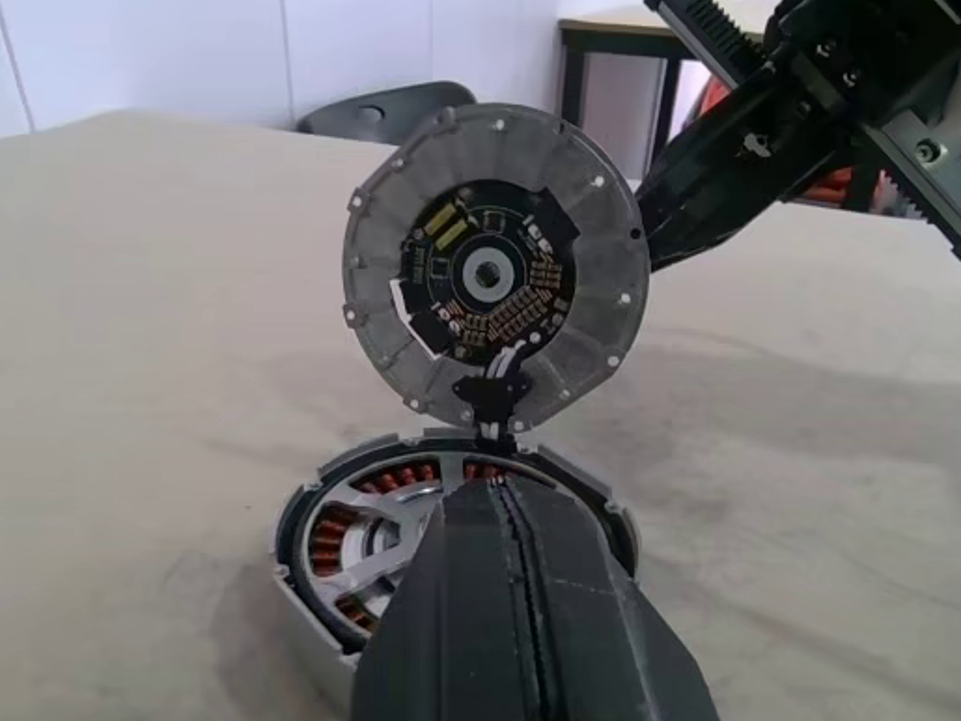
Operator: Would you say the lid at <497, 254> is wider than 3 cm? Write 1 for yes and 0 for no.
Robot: 1
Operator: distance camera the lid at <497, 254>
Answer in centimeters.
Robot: 18.6 cm
